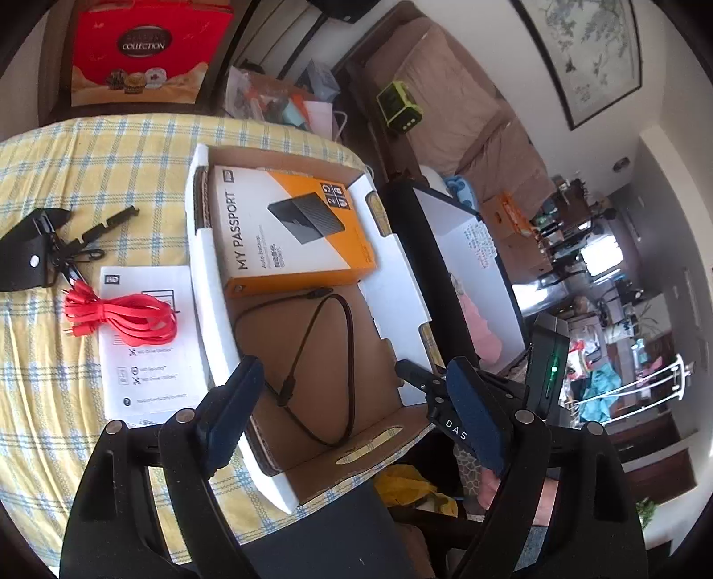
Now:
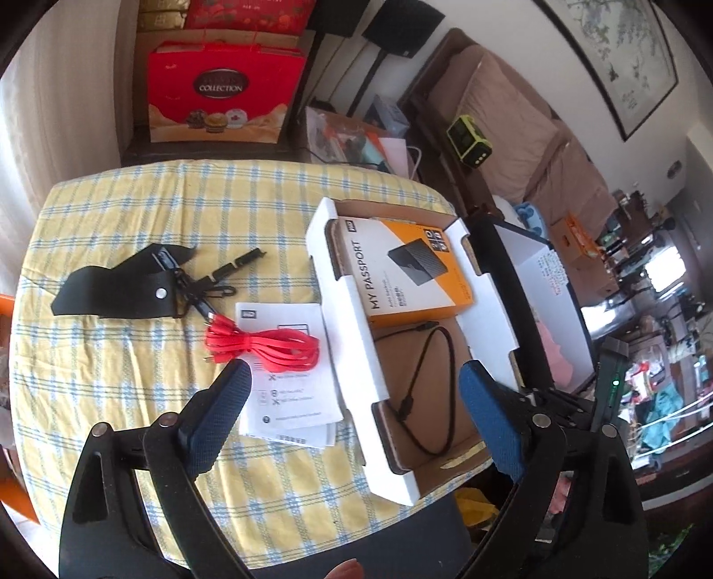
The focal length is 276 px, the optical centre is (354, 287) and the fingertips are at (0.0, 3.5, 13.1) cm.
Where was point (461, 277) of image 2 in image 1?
[362, 237]
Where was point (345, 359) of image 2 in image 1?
[205, 330]
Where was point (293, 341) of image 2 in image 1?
[148, 308]
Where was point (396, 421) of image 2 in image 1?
[278, 405]
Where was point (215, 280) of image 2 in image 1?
[84, 243]
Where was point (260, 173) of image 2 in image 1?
[152, 126]
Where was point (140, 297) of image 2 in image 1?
[15, 266]
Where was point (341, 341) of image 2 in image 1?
[202, 308]
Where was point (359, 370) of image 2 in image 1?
[215, 343]
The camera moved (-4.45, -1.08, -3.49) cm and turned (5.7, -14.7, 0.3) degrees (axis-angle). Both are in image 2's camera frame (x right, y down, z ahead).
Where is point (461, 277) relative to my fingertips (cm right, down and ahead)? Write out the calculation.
Same point in image 1: (362, 237)
Lens distortion: too large to triangulate
Depth ≈ 29.0 cm
Right of the camera ≈ 12.0 cm
Down from the camera ≈ -1.1 cm
From the fingertips = (right, down, depth) - fingertips = (12.0, -1.1, 29.0) - (0.0, 3.5, 13.1) = (12.0, -4.6, 15.9) cm
Between the fingers? no
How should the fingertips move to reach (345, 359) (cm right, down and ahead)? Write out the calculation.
Same point in image 1: (205, 330)
Lens distortion: too large to triangulate
Depth ≈ 20.3 cm
Right of the camera ≈ -0.7 cm
Down from the camera ≈ 5.5 cm
From the fingertips = (right, down, depth) - fingertips = (-0.7, 5.5, 20.3) - (0.0, 3.5, 13.1) = (-0.7, 2.0, 7.2) cm
Between the fingers? no
